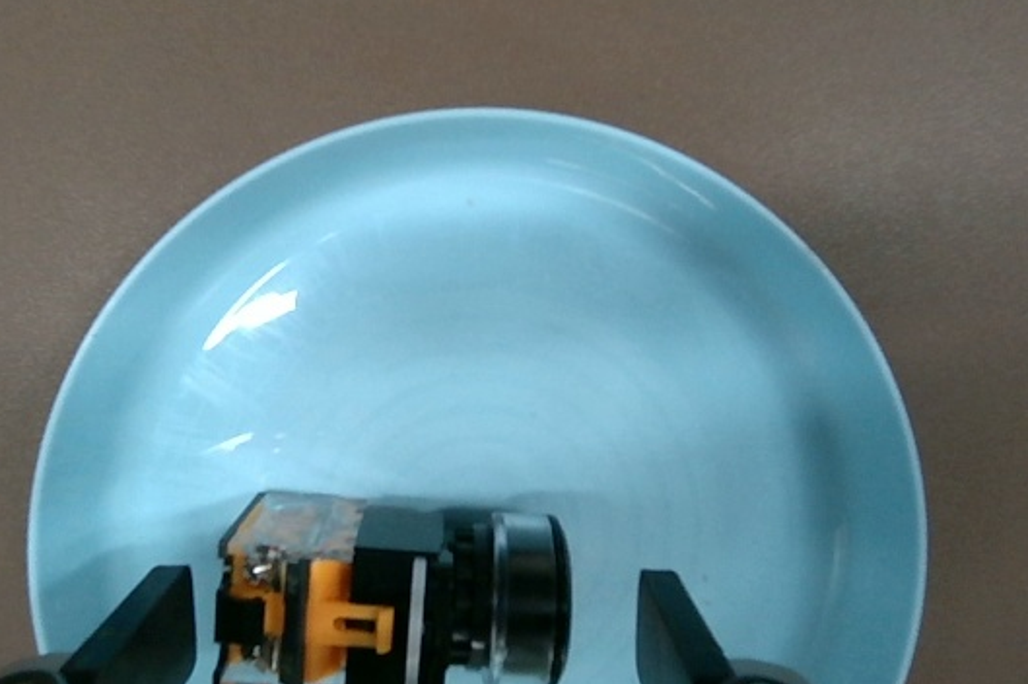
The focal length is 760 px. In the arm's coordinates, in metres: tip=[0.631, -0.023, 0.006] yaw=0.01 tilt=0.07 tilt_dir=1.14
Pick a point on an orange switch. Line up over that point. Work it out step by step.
Orange switch: pixel (399, 630)
Spot straight below the gripper: (415, 611)
Gap right in the image ≈ -0.002 m
Gap up in the image ≈ 0.007 m (as if seen from straight overhead; perspective puts the point's pixel below the landing spot)
Image right, in the arm's axes = (cos(yaw), sin(yaw)) = (cos(0.01), sin(0.01)) = (1.000, 0.010)
Image up, in the arm's axes = (-sin(yaw), cos(yaw)) = (-0.010, 1.000)
Move = gap right × image right + gap up × image up = -0.002 × (1.000, 0.010) + 0.007 × (-0.010, 1.000) = (-0.002, 0.007) m
Target = tip + move = (0.631, -0.023) + (-0.002, 0.007) = (0.629, -0.016) m
Distance to move = √((-0.002)² + 0.007²) = 0.007 m
Lined up before the move (within 0.02 m)? 0.007 < 0.02, so yes
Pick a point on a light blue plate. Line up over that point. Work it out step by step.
Light blue plate: pixel (477, 339)
Spot straight below the gripper: (415, 611)
Gap right in the image ≈ 0.015 m
Gap up in the image ≈ 0.059 m
Image right, in the arm's axes = (cos(yaw), sin(yaw)) = (cos(0.01), sin(0.01)) = (1.000, 0.010)
Image up, in the arm's axes = (-sin(yaw), cos(yaw)) = (-0.010, 1.000)
Move = gap right × image right + gap up × image up = 0.015 × (1.000, 0.010) + 0.059 × (-0.010, 1.000) = (0.014, 0.059) m
Target = tip + move = (0.631, -0.023) + (0.014, 0.059) = (0.645, 0.036) m
Distance to move = √(0.014² + 0.059²) = 0.061 m
Lined up before the move (within 0.02 m)? 0.061 ≥ 0.02, so no
